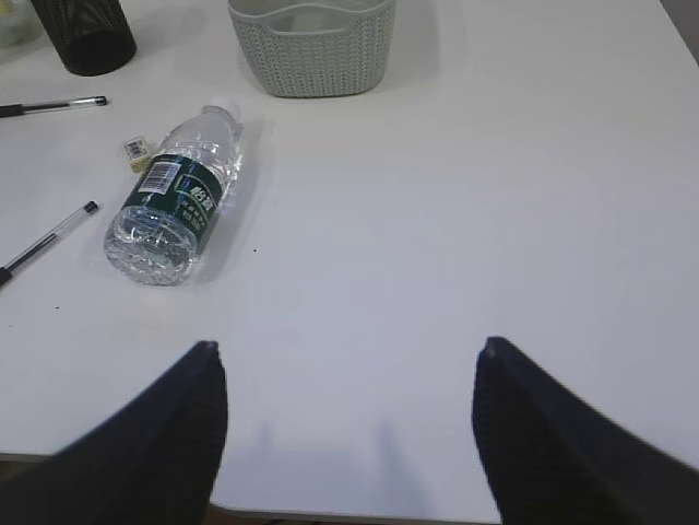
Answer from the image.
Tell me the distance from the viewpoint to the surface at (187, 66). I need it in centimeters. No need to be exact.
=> 58cm
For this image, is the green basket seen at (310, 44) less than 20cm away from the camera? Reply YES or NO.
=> NO
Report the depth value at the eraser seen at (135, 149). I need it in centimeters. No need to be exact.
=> 48cm
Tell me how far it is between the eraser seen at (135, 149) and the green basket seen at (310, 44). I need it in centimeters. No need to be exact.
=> 18cm
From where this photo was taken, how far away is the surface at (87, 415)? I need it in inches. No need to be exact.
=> 14in
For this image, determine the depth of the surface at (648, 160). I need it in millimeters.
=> 451mm
